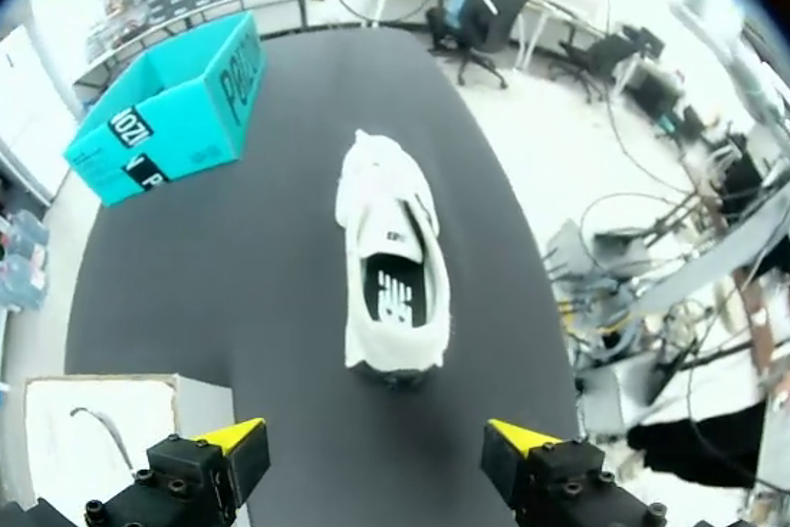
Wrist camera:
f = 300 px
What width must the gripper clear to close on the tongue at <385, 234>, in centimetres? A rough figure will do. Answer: Best guess: 5 cm.
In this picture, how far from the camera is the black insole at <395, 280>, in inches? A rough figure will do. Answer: It's 11 in away.
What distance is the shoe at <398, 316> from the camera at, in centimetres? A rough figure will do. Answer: Close to 27 cm.
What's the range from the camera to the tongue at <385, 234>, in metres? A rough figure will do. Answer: Close to 0.25 m.
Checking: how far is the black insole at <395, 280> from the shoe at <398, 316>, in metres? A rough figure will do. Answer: Estimated: 0.04 m.
